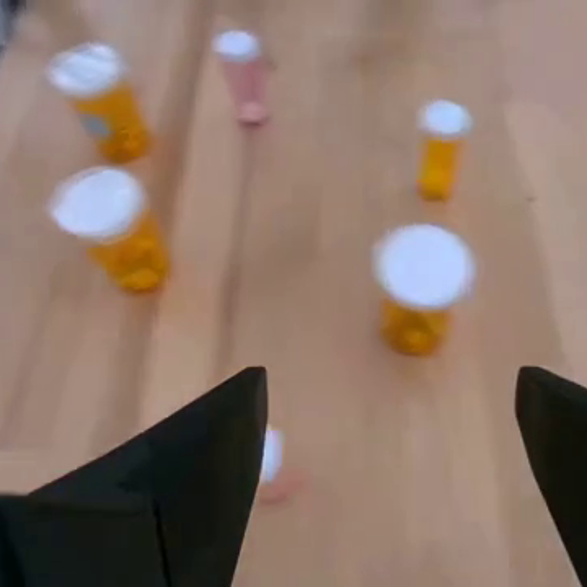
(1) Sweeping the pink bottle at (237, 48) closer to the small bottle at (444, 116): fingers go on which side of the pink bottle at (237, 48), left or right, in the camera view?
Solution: Left
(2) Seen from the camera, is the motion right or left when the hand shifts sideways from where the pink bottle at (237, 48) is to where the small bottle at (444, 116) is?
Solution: Right
